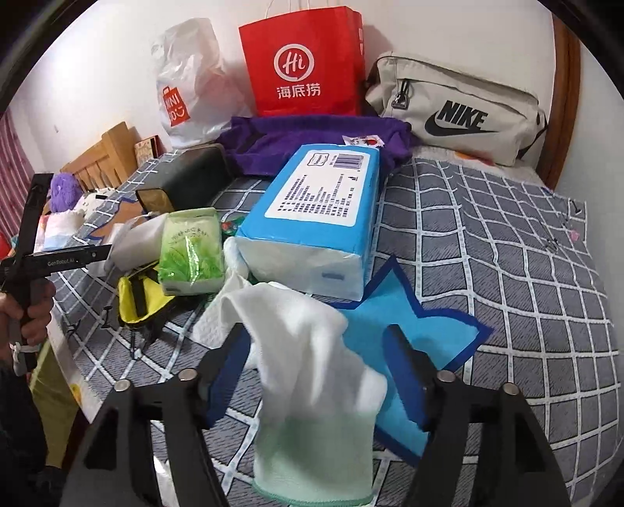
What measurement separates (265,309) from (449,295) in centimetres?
13.1

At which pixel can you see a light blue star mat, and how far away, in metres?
(421, 335), 0.146 metres

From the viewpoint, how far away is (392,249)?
0.207 meters

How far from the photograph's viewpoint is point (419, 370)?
0.255 feet

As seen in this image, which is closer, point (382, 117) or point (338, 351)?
point (338, 351)

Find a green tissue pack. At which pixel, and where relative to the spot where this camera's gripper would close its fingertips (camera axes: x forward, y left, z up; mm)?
[191,250], offset (35, 96, 48)

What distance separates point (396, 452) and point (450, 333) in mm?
85

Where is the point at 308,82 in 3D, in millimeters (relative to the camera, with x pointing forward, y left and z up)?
(367, 17, 355)

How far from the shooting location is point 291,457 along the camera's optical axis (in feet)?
0.334

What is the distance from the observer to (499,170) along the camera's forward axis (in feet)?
1.012

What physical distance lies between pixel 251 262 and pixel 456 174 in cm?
30.7

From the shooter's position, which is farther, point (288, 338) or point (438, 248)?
point (438, 248)

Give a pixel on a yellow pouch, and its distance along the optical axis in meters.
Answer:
[140, 296], 0.181 meters

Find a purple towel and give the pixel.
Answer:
[312,140]

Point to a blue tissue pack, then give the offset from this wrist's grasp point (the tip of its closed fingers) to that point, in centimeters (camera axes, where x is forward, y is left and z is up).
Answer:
(320, 203), offset (3.7, -0.1, 8.1)

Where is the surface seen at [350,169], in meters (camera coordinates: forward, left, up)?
(0.196, -0.029, 0.084)

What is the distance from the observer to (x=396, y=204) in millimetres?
248

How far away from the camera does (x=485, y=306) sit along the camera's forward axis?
14.9 cm

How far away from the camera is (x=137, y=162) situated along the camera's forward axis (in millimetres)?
744

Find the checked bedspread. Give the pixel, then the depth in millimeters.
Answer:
[507,234], 198 millimeters

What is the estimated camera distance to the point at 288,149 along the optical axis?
0.366 m

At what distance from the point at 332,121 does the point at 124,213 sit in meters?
0.428

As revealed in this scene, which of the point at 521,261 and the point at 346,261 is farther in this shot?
the point at 521,261
